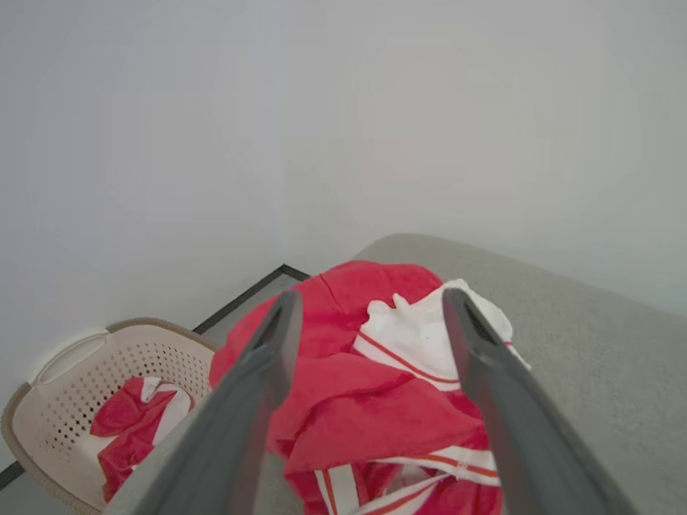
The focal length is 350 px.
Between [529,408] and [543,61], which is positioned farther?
[543,61]

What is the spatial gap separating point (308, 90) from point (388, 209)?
0.258 metres

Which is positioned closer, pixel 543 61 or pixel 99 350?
pixel 543 61

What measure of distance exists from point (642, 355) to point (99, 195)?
635 millimetres

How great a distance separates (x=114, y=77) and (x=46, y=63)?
70mm

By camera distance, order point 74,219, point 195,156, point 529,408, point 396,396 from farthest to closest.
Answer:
point 195,156
point 74,219
point 396,396
point 529,408

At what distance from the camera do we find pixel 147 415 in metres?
0.561

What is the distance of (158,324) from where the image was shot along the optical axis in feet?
1.823

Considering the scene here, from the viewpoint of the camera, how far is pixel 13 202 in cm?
38.8

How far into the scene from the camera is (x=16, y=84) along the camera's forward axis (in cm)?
35.0

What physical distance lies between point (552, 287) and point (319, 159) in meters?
0.467

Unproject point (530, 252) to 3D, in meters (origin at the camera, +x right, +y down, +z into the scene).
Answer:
(0.314, -0.008, 0.562)

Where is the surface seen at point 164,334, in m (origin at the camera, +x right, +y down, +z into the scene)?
(-0.274, 0.118, 0.563)

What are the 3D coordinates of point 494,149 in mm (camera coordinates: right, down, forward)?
(230, -165, 511)

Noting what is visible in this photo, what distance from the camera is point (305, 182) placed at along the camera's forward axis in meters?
0.725

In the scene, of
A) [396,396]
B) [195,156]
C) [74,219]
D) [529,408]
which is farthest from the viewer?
[195,156]

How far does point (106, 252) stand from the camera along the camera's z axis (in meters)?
0.496

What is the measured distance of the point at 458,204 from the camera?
58.4cm

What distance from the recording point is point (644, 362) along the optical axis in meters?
0.297

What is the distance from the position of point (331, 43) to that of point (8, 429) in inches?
26.33

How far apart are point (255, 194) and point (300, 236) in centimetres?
15.3

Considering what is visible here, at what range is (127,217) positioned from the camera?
19.72 inches

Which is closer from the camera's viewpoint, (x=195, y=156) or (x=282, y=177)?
(x=195, y=156)
